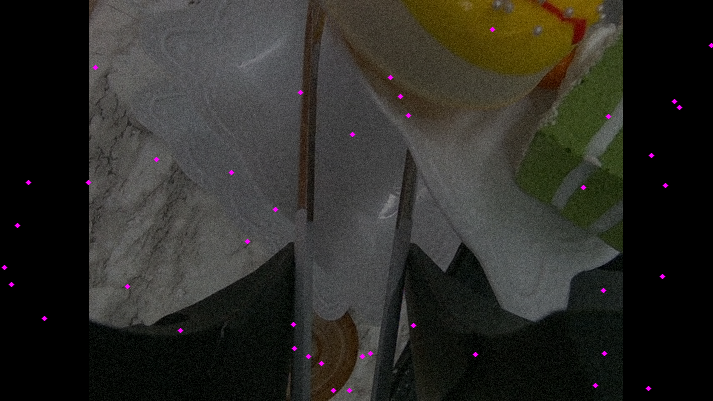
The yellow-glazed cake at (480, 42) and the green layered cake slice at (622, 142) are 3.8 cm apart.
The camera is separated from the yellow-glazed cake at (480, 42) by 6.2 cm.
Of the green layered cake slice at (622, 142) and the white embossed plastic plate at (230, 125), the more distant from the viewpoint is the white embossed plastic plate.
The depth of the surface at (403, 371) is 36.8 cm.
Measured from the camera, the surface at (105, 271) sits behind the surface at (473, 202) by 20.6 cm.
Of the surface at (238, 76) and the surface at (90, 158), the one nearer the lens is the surface at (238, 76).
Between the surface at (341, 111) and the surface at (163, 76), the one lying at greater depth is the surface at (163, 76).
